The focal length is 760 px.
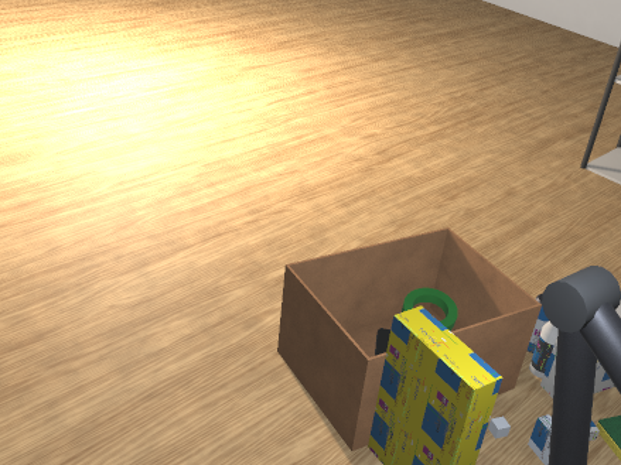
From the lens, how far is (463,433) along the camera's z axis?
113.0 cm

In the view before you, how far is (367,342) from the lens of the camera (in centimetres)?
162.6

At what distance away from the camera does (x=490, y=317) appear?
1567 millimetres

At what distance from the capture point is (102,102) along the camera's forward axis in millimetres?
2550

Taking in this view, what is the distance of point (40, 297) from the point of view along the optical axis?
1664mm

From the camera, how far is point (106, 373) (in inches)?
58.42

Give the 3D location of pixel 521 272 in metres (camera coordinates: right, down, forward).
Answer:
(0.546, 0.102, 1.927)

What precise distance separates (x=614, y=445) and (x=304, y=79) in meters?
1.906

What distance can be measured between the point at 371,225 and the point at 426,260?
41.1 centimetres

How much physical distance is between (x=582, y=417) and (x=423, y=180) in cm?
133.3

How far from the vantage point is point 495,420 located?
1.424 metres

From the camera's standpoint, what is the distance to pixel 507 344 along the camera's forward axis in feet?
4.728

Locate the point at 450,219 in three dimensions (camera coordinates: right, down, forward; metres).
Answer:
(0.397, -0.036, 2.122)

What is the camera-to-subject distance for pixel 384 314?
1.684 m

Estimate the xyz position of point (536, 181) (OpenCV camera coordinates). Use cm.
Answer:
(72.3, -16.3, 238.5)
